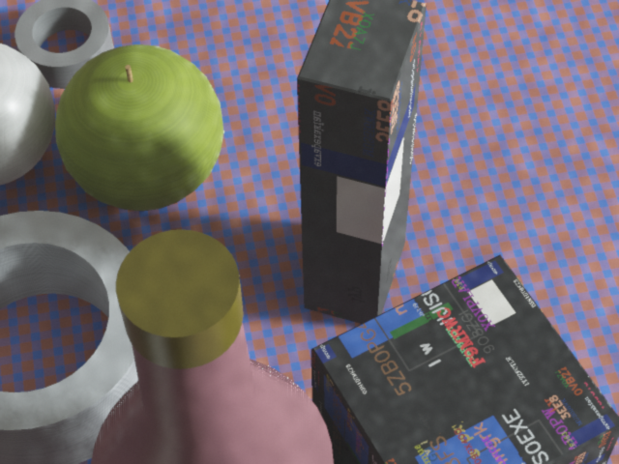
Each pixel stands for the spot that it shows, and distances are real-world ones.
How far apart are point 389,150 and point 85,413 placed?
178 millimetres

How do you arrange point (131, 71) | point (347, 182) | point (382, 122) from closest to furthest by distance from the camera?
point (382, 122), point (347, 182), point (131, 71)

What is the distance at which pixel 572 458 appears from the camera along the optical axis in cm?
43.8

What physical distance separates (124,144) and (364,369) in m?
0.24

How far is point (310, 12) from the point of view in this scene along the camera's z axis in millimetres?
770

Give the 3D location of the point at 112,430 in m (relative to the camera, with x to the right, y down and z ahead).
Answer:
(-0.059, 0.060, 0.413)

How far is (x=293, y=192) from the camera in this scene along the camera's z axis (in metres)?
0.71

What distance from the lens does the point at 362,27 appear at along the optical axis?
0.53 metres

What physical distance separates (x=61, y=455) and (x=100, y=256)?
0.09 m

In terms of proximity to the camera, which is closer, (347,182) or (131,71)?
(347,182)

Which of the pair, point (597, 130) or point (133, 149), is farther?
point (597, 130)

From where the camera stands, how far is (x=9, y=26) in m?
0.77

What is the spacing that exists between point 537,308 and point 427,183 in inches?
10.04

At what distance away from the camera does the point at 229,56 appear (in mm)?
754

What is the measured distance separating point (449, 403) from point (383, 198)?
144 millimetres

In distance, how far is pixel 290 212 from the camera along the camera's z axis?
2.298 ft

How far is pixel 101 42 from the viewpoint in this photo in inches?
28.98

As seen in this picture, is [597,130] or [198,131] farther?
[597,130]

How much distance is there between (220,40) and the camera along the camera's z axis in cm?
76.0

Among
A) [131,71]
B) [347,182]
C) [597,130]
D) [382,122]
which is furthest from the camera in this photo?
[597,130]

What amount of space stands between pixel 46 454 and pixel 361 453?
21.1 centimetres

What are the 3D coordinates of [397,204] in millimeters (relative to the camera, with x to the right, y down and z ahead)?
(40, -12, 617)

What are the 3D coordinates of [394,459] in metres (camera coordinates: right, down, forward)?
(0.027, 0.071, 0.432)
